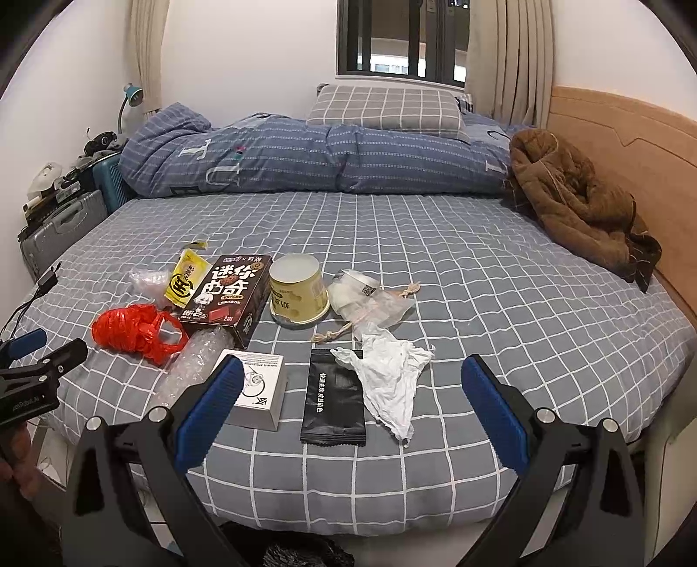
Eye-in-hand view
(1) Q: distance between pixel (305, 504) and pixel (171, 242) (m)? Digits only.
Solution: 0.637
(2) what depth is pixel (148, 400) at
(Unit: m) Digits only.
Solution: 0.221
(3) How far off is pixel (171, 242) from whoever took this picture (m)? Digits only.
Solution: 0.554
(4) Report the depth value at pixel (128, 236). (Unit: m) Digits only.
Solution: 0.596
